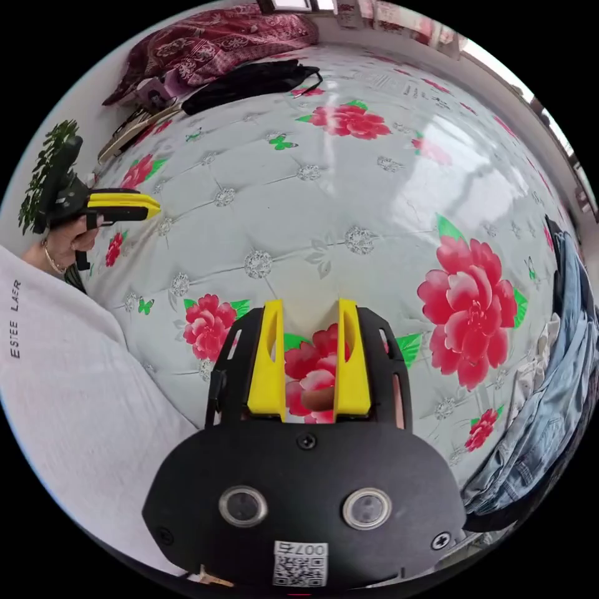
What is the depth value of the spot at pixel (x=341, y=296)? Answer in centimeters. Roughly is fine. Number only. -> 19
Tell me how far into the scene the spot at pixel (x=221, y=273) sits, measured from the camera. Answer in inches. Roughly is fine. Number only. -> 8
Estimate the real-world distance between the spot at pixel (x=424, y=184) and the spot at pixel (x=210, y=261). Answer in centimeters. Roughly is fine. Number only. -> 33
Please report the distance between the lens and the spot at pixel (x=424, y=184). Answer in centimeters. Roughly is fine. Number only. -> 18
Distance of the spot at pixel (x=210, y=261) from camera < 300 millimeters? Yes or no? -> yes
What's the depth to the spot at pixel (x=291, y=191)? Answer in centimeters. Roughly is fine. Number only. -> 20
